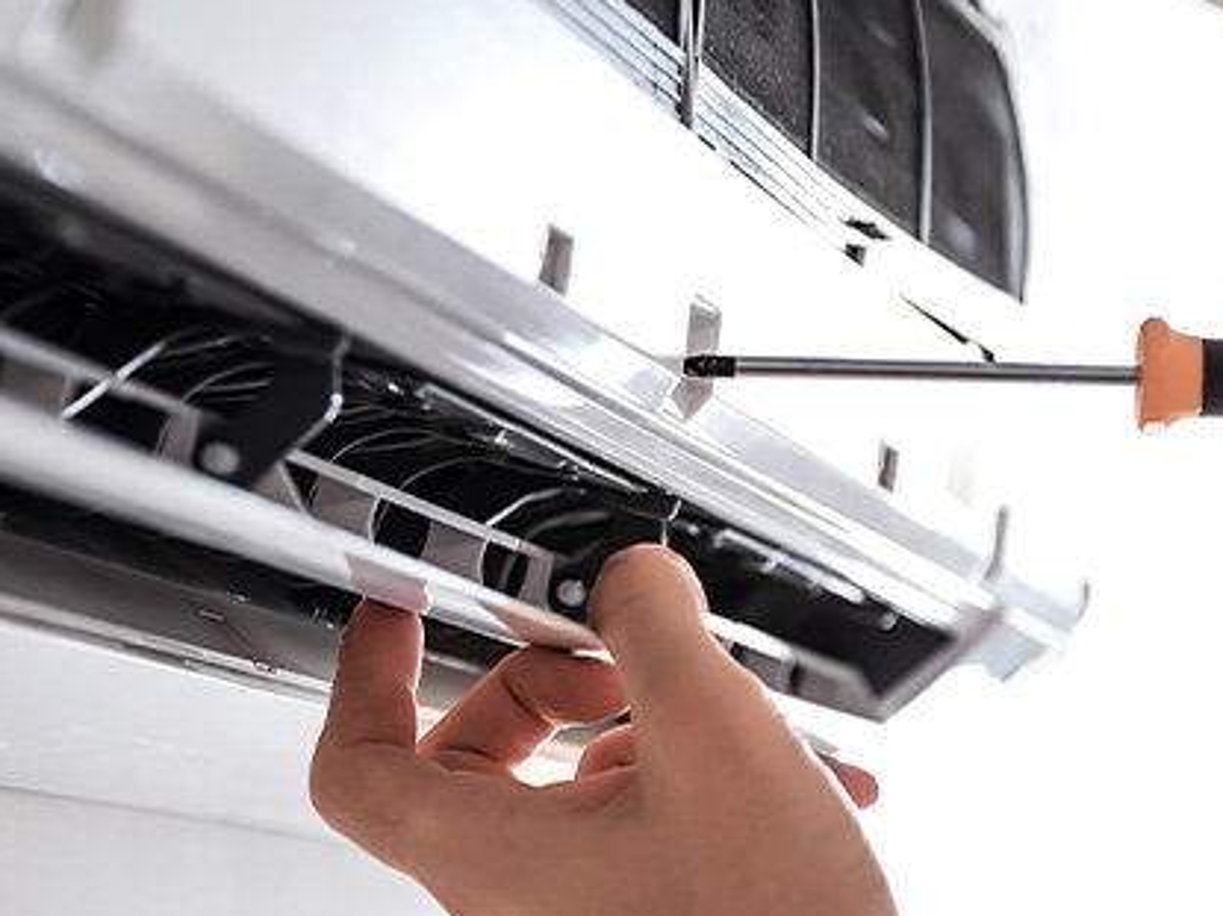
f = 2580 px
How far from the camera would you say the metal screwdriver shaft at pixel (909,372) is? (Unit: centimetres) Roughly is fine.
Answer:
60 centimetres.
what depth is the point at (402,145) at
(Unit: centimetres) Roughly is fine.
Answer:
48 centimetres.
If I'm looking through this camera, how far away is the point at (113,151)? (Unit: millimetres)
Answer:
441 millimetres.
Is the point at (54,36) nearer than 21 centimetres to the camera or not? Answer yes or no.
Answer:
No.
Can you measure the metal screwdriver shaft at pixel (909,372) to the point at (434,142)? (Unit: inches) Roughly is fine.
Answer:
6 inches.
